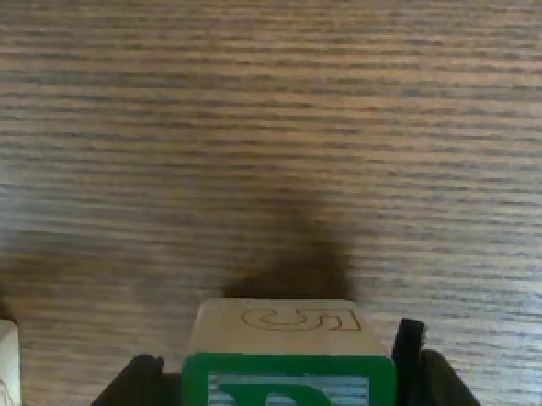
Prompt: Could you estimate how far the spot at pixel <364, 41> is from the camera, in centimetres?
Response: Maybe 10.4 centimetres.

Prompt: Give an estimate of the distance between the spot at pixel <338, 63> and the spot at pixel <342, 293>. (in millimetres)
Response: My estimate is 43 millimetres.

